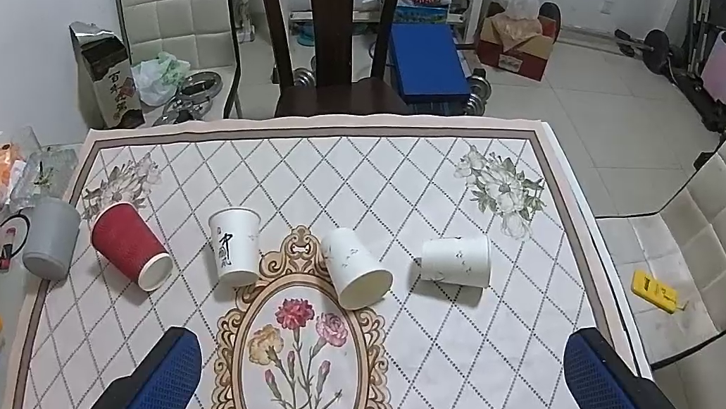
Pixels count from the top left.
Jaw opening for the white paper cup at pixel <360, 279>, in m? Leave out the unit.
0.060
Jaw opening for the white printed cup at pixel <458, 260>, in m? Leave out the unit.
0.059
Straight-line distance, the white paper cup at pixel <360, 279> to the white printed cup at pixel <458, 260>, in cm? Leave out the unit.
12.7
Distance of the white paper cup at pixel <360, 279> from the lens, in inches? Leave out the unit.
19.8
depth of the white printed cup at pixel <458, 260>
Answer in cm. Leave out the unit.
53.8
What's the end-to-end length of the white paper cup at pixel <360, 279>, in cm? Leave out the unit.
10.3
